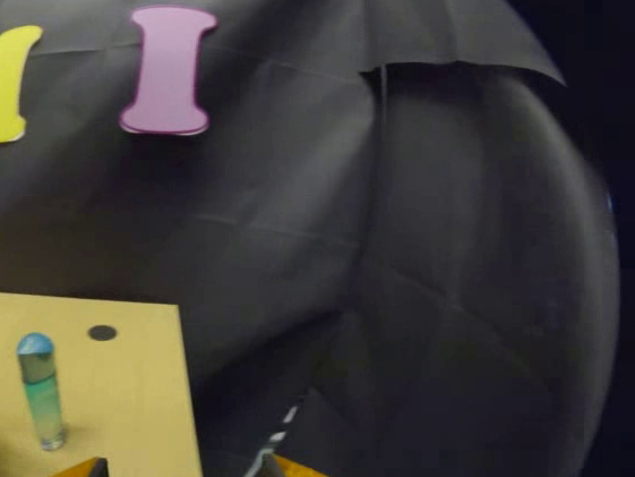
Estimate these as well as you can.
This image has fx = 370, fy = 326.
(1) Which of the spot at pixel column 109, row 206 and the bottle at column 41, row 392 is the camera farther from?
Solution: spot at pixel column 109, row 206
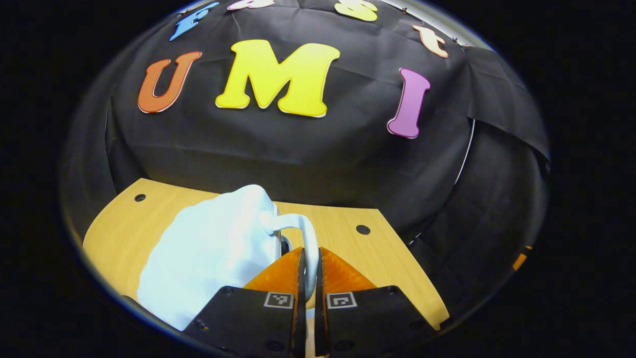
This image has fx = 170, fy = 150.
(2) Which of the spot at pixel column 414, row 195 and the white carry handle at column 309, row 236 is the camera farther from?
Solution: spot at pixel column 414, row 195
